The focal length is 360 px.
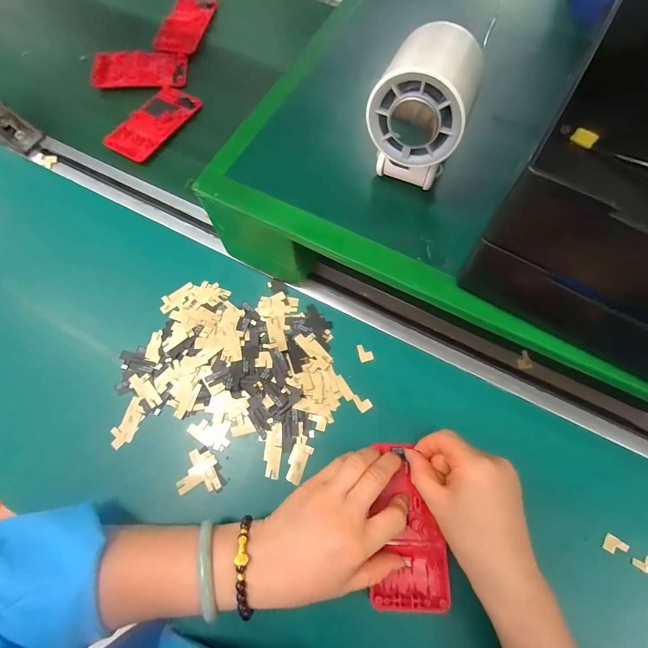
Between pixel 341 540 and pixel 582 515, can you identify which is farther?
pixel 582 515

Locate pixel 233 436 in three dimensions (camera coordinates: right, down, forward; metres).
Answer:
(-0.084, 0.105, 0.331)

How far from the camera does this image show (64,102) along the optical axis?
46.6 centimetres

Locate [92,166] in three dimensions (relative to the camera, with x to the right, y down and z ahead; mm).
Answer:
(-273, -185, 433)

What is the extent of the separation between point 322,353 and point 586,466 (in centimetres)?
38.7

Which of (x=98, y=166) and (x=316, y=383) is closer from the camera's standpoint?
(x=316, y=383)

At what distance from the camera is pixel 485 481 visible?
24.6 centimetres

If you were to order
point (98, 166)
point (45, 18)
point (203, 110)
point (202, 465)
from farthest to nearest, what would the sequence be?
1. point (45, 18)
2. point (203, 110)
3. point (98, 166)
4. point (202, 465)

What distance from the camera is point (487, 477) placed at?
0.246m

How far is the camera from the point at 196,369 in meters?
0.348

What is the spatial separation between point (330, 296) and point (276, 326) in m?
0.067

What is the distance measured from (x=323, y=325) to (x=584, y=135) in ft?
0.804

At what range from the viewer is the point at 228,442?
1.083 ft

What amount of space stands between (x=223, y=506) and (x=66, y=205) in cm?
55.3

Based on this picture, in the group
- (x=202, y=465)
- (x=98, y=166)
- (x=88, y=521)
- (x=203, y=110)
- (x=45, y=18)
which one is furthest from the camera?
(x=45, y=18)

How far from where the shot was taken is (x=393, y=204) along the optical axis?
0.295m

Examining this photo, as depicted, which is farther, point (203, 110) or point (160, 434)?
point (203, 110)

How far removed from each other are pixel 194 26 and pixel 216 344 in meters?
0.475

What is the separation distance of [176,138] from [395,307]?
34.9cm

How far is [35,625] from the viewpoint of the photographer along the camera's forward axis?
9.20 inches

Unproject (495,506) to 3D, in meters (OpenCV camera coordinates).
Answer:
(0.116, 0.124, 0.238)

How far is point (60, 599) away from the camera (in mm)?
237

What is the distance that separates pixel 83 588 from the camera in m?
0.243
